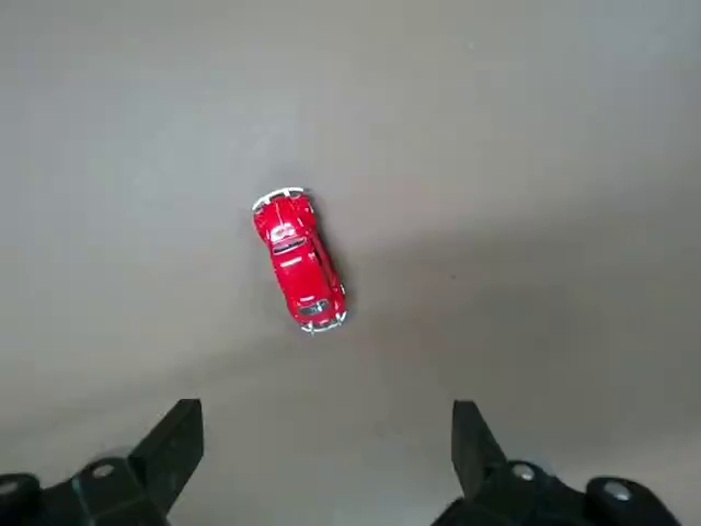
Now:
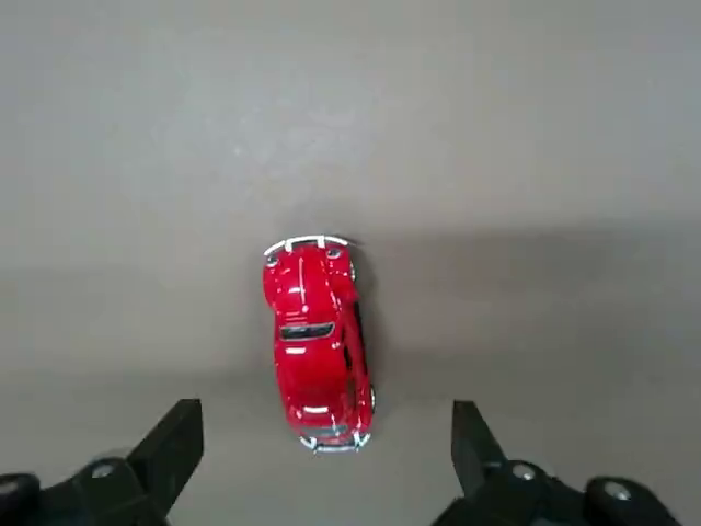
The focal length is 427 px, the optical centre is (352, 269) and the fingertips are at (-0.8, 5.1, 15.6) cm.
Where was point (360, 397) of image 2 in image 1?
[333, 285]
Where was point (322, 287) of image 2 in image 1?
[293, 218]
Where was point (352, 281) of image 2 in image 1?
[311, 213]
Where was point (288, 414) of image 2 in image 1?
[289, 305]
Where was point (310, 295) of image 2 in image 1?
[287, 224]
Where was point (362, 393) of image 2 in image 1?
[333, 283]
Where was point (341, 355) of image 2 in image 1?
[314, 258]
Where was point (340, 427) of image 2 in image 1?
[324, 306]
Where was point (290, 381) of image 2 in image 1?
[286, 281]
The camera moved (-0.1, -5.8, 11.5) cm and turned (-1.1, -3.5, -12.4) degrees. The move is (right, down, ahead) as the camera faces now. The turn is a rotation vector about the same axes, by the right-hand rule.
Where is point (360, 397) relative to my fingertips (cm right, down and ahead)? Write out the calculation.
Same point in image 1: (333, 285)
Lens distortion: small
With the camera's turn undone = (333, 285) rotated by (1.1, 3.5, 12.4) degrees = (357, 275)
Disparity in y = 275 - 397 = -122 px
Pixels from centre = 275 - 269 = 6 px
Depth = (focal length × move down - pixels from centre × move ahead) / disparity = (427 × (-5.8) - 6 × 11.5) / (-122) = (-2476.6 - 69) / (-122) = -2545.6 / (-122) = 20.9 cm
Right of the camera = (x - centre x) × depth / focal length = (360 - 352) × 20.9 / 427 = 0.4 cm
Down from the camera = (y - centre y) × depth / focal length = (397 - 269) × 20.9 / 427 = 6.3 cm
Offset = (right, down, depth) - fingertips = (0.4, 6.3, 20.9) - (-0.8, 5.1, 15.6) = (1.2, 1.2, 5.3) cm
Would the fingertips close on that exact spot? no
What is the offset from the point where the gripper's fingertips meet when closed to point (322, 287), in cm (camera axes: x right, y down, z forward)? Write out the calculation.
Same point in image 1: (293, 218)
Lens distortion: small
With the camera's turn undone = (293, 218) rotated by (1.1, 3.5, 12.4) degrees = (332, 201)
Disparity in y = 201 - 287 = -86 px
Pixels from centre = 201 - 269 = -68 px
Depth = (focal length × move down - pixels from centre × move ahead) / disparity = (427 × (-5.8) - (-68) × 11.5) / (-86) = (-2476.6 - (-782)) / (-86) = -1694.6 / (-86) = 19.7 cm
Right of the camera = (x - centre x) × depth / focal length = (322 - 352) × 19.7 / 427 = -1.4 cm
Down from the camera = (y - centre y) × depth / focal length = (287 - 269) × 19.7 / 427 = 0.8 cm
Offset = (right, down, depth) - fingertips = (-1.4, 0.8, 19.7) - (-0.8, 5.1, 15.6) = (-0.6, -4.3, 4.1) cm
Would the fingertips close on that exact spot? no
